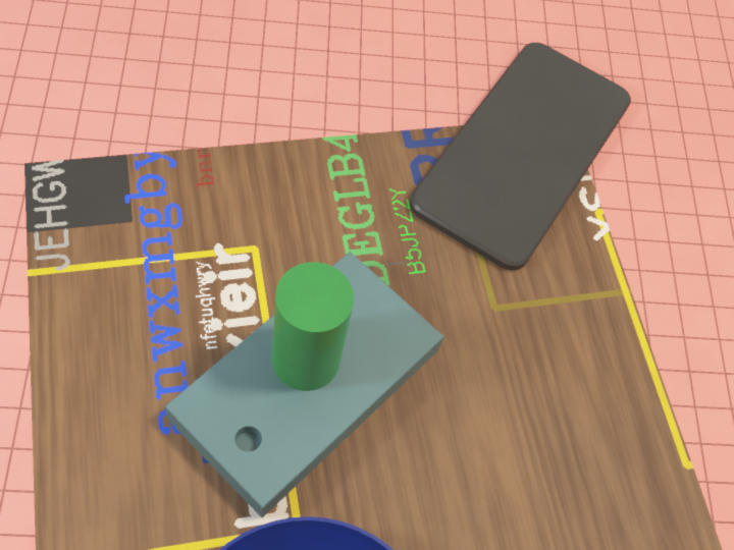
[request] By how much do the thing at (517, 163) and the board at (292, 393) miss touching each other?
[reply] Approximately 5.0 centimetres
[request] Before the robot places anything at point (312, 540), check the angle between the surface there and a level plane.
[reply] Approximately 62 deg
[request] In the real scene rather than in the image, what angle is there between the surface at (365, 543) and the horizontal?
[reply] Approximately 68 deg
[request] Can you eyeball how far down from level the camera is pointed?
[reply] Approximately 61 deg
